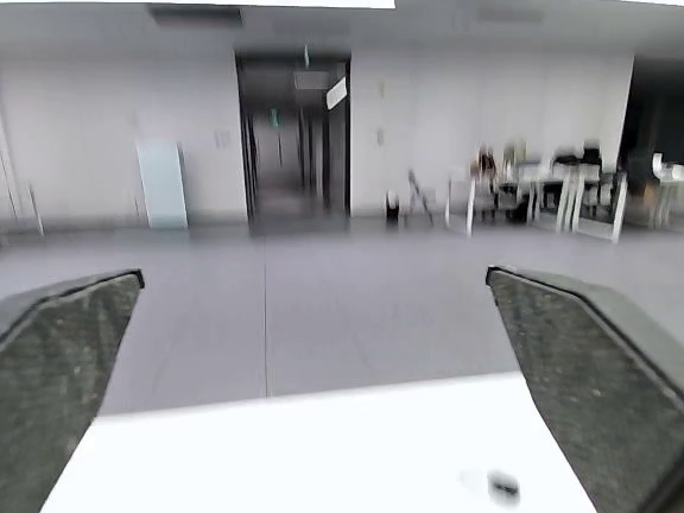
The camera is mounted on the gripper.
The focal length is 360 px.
depth from camera for pixel (4, 476)
Measure in inches. approximately 2.0 inches
Looking at this photo, what's the depth of pixel (58, 290)? Measure in inches. approximately 2.7 inches
the camera and pixel (577, 344) less than 1 inch apart? nope
Along the viewing direction, how far away is pixel (245, 460)? Measure in inches. approximately 13.4 inches
